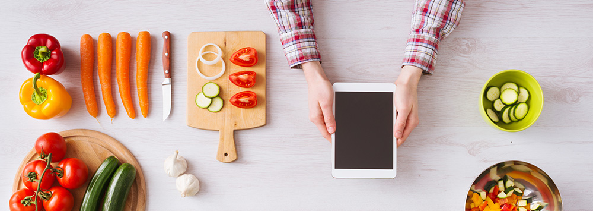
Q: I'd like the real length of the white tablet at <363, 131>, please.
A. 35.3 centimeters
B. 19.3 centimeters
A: B.
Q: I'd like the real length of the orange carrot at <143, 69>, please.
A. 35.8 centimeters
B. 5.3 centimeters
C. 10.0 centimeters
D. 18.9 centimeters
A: D.
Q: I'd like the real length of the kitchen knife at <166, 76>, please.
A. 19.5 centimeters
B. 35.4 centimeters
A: A.
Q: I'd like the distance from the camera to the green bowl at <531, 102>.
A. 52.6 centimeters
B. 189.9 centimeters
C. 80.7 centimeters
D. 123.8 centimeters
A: C.
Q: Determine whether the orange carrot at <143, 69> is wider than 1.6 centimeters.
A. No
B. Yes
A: B.
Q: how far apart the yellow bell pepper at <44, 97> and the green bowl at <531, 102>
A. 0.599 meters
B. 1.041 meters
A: B.
